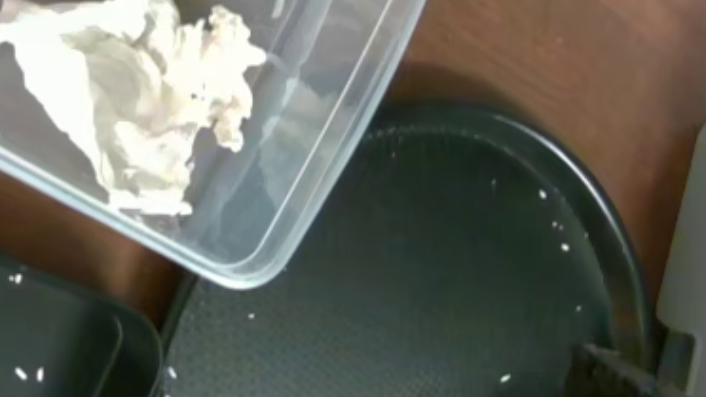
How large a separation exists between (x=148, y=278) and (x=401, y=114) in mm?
169

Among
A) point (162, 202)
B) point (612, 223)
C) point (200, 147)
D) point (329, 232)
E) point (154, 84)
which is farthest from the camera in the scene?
point (612, 223)

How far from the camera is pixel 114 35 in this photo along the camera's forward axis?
24.9 cm

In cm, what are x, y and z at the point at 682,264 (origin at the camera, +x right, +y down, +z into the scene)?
(24.3, 4.9, 50.3)

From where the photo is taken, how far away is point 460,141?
39.6 cm

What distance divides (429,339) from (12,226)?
9.73 inches

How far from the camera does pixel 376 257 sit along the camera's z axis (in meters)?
0.367

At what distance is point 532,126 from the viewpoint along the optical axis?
40.5cm

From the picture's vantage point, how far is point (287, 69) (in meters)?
0.326

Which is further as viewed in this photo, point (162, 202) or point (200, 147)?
point (200, 147)

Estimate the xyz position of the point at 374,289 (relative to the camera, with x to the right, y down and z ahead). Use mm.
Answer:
(11, 52, 368)

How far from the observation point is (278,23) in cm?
32.4

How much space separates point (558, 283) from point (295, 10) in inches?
10.20

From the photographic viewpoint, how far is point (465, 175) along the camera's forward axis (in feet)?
1.311

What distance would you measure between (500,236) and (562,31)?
0.154 m

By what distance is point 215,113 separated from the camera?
0.278 meters

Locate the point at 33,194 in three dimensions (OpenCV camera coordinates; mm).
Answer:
(-147, -1, 266)

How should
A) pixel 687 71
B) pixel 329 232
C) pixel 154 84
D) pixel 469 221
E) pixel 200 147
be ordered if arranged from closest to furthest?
pixel 154 84 < pixel 200 147 < pixel 329 232 < pixel 469 221 < pixel 687 71

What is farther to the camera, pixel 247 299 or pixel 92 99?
pixel 247 299

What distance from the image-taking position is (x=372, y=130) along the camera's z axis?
1.179ft

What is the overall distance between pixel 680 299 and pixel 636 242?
0.051 metres

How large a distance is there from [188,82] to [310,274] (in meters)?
0.130

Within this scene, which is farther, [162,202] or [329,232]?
[329,232]
